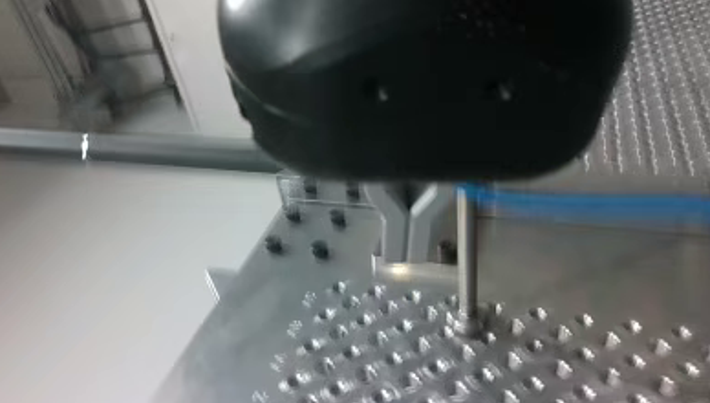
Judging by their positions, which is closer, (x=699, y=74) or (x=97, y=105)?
(x=699, y=74)

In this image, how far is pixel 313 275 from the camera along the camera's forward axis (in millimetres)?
304

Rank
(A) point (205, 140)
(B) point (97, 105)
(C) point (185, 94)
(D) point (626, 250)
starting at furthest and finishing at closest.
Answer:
(B) point (97, 105) → (C) point (185, 94) → (A) point (205, 140) → (D) point (626, 250)

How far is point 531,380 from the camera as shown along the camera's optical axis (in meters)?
0.230

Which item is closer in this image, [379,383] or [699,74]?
[379,383]

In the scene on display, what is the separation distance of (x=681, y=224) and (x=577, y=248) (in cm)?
5.9

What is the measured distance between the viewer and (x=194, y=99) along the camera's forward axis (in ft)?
6.209

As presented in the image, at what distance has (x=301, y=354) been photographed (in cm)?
25.8

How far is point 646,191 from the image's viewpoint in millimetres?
324

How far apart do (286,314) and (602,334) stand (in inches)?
5.91

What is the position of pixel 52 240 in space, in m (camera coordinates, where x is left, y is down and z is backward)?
(0.224, 0.029, -0.416)

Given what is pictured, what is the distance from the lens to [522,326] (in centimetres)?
25.4

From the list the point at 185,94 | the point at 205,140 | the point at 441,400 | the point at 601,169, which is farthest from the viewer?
the point at 185,94

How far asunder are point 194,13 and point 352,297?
160.2 centimetres

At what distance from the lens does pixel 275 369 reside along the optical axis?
0.831ft

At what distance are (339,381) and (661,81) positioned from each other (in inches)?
13.93

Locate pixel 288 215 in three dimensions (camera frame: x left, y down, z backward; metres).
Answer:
(0.042, 0.009, -0.348)

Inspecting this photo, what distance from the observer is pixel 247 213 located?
41.3 cm

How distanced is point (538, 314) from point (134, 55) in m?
2.150

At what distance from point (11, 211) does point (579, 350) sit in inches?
17.47

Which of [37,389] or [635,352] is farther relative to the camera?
[37,389]

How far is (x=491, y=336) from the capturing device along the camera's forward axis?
253 millimetres

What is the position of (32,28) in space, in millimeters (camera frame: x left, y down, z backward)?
(1049, -561, -1848)
